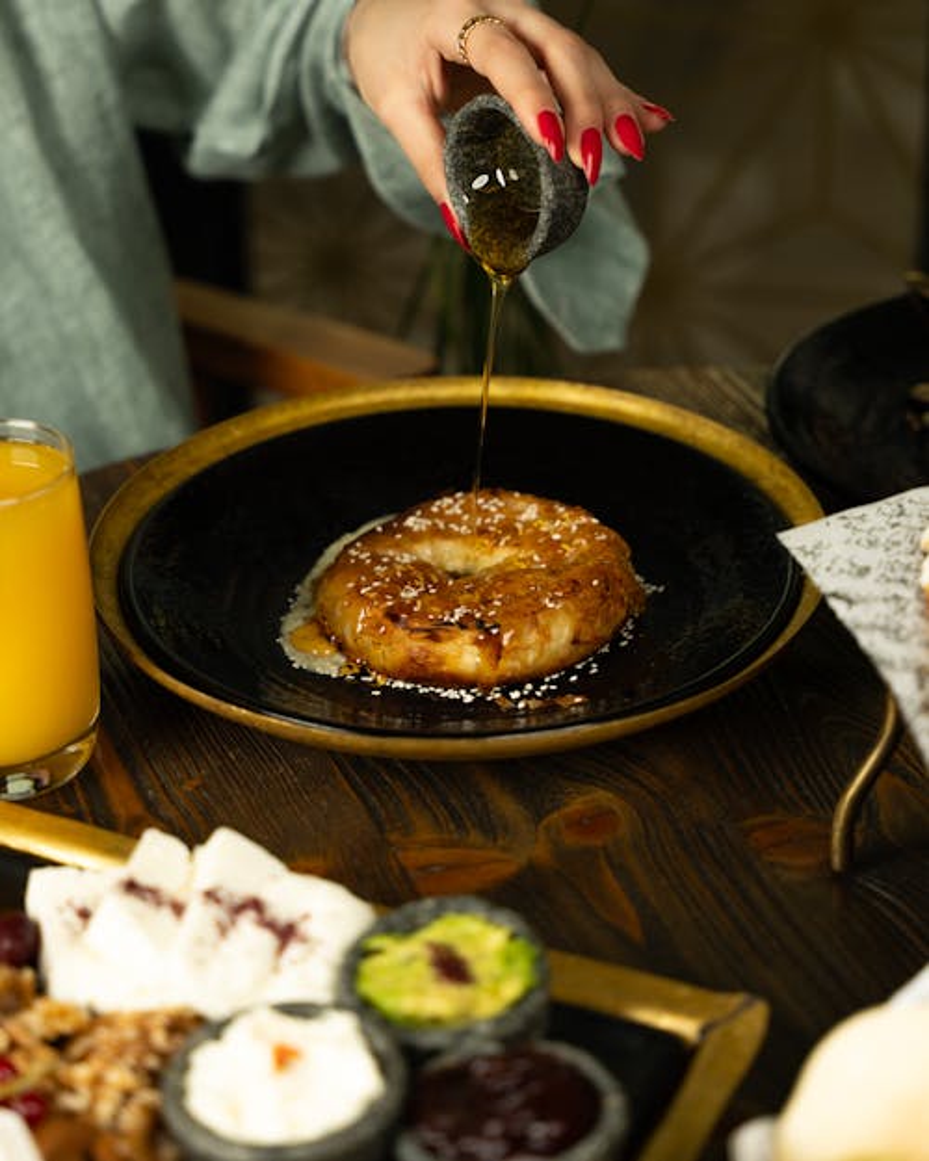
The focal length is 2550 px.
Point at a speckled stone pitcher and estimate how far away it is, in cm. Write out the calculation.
Pixel: (508, 188)
Opposite edges: (469, 103), (539, 253)
Apparent size = √((539 − 469)² + (253 − 103)²) = 166 px
Real size ≈ 7.0 cm
Distance from the camera = focal length × real size / apparent size = 2550 × 7.0 / 166 = 107.5 cm
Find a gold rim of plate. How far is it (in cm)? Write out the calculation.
Pixel: (404, 400)
Opposite edges: (91, 556), (822, 511)
Apparent size = √((822 − 91)² + (556 − 511)²) = 732 px
Real size ≈ 33.0 cm
Distance from the camera = focal length × real size / apparent size = 2550 × 33.0 / 732 = 115.0 cm
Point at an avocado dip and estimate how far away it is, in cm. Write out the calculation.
Pixel: (446, 972)
Opposite edges: (355, 981), (537, 963)
Apparent size = √((537 − 355)² + (981 − 963)²) = 183 px
Real size ≈ 5.5 cm
Distance from the camera = focal length × real size / apparent size = 2550 × 5.5 / 183 = 76.6 cm
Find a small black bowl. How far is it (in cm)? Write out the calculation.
Pixel: (461, 1030)
Opposite edges: (344, 959), (549, 998)
Apparent size = √((549 − 344)² + (998 − 959)²) = 209 px
Real size ≈ 6.2 cm
Distance from the camera = focal length × real size / apparent size = 2550 × 6.2 / 209 = 75.6 cm
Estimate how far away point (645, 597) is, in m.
1.069
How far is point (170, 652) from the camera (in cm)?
99.1
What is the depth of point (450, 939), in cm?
77.9
